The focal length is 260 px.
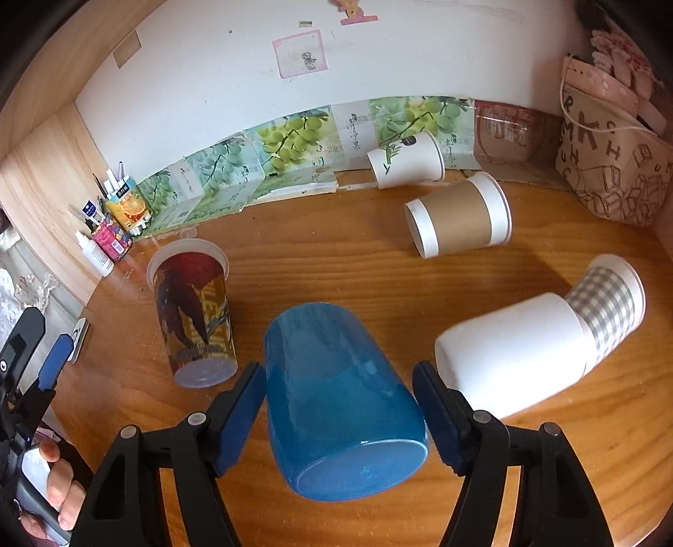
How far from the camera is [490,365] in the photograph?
11.5 cm

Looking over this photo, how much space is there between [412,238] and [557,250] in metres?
0.167

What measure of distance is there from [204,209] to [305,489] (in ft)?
1.576

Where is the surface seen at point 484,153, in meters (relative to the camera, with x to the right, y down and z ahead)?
(0.232, -0.230, 0.324)

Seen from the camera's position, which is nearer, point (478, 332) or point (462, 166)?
point (478, 332)

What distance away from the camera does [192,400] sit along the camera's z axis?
0.197 m

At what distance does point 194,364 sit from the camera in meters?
0.162

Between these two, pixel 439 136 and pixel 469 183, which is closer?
pixel 469 183

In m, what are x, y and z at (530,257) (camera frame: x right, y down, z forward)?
(0.190, -0.039, 0.207)

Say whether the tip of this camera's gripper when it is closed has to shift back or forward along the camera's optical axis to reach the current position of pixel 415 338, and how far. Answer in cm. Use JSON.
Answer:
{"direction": "forward", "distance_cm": 6.1}

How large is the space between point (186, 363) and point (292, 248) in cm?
17.3

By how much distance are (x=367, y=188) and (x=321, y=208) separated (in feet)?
0.225

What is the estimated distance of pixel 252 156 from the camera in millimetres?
396

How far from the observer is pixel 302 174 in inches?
15.51

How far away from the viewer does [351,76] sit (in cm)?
26.9

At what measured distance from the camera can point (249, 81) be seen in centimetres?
28.0

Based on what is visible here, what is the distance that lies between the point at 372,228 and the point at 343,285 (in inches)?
3.18

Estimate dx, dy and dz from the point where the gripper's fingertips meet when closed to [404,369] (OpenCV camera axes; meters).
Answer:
(0.045, 0.016, 0.050)

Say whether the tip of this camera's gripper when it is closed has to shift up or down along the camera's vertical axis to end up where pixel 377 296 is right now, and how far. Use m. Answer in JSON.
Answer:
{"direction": "up", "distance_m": 0.037}

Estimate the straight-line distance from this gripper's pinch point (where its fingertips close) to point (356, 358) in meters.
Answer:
0.029

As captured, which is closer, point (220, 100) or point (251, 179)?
point (220, 100)

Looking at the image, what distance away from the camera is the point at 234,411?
0.257 ft

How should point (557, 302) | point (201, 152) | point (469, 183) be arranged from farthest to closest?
point (201, 152) > point (469, 183) > point (557, 302)

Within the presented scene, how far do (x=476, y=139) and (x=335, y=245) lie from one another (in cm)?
29.2

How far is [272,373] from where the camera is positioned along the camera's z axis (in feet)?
0.371

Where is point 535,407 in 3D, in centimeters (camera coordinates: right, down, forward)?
(13.8, 7.9, 13.3)

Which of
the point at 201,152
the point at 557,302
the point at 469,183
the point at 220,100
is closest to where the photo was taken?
the point at 557,302
